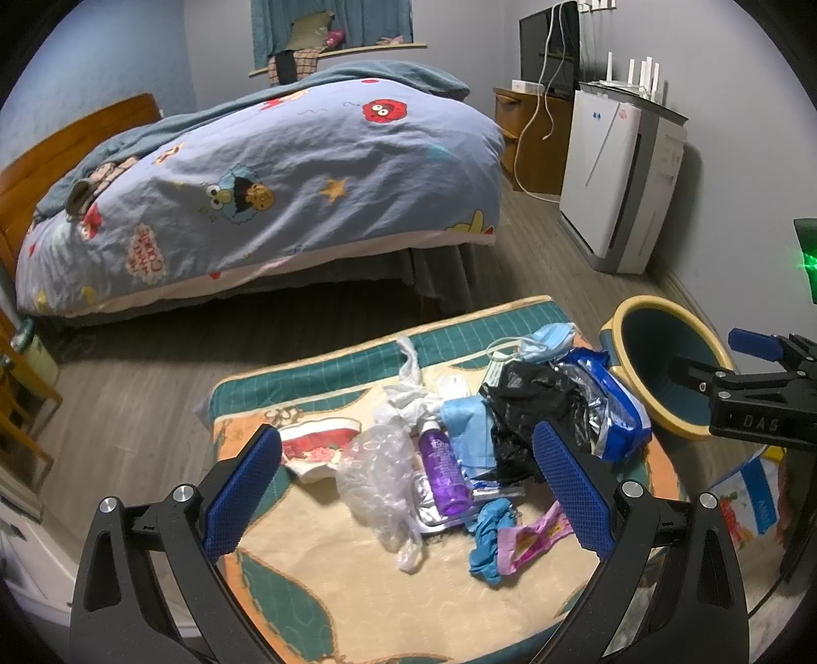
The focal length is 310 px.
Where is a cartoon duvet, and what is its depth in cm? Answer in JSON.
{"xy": [265, 188], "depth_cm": 48.6}
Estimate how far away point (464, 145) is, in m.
0.417
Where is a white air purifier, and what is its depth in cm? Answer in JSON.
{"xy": [618, 179], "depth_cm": 66.5}
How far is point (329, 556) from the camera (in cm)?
24.0
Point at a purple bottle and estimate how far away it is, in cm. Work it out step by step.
Pixel: (444, 467)
Endpoints: (427, 479), (460, 469)
Span in the image = sqrt((460 - 427)**2 + (479 - 469)**2) = 34 px
Real span ~ 3.1 cm
Distance from the camera = focal length * real span / span in the image = 310 * 3.1 / 34 = 28.3 cm
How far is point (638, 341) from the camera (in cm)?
45.5
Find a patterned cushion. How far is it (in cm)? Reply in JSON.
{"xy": [317, 592], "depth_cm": 21.2}
